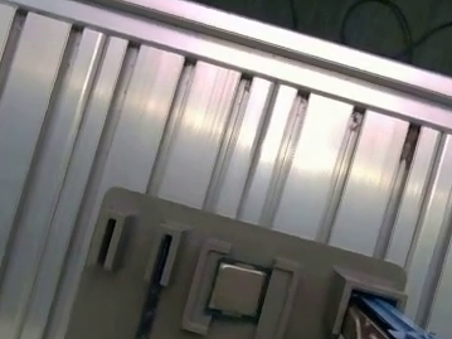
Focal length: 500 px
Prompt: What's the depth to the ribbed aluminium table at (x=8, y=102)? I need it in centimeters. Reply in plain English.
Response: Depth: 33.8 cm.

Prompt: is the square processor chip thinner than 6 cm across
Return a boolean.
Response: True

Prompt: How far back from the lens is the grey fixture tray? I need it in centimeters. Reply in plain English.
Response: It's roughly 30.5 cm from the lens.

